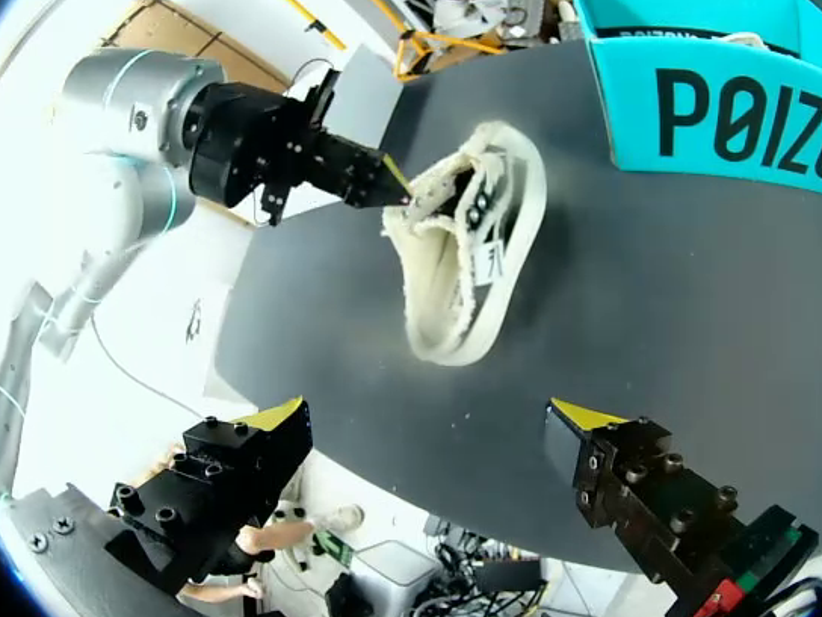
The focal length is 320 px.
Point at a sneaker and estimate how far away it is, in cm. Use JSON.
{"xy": [463, 238], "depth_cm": 24.2}
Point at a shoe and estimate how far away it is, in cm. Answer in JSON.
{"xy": [345, 517], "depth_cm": 108.1}
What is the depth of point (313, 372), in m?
0.413
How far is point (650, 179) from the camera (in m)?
0.249
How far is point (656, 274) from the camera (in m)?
0.226
